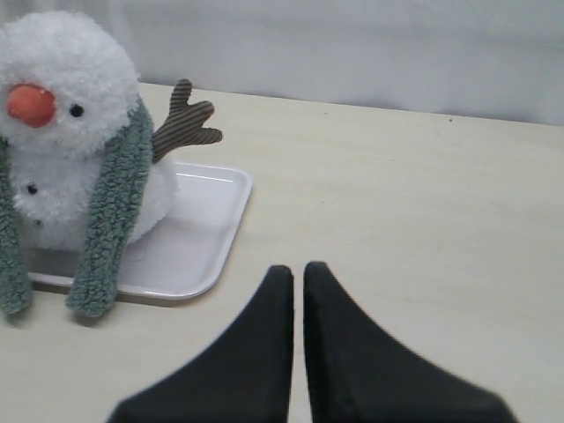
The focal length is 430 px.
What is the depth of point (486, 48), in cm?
62.6
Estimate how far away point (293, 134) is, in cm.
59.9
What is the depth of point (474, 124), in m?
0.661
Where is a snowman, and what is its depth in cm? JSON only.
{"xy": [62, 79], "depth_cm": 28.4}
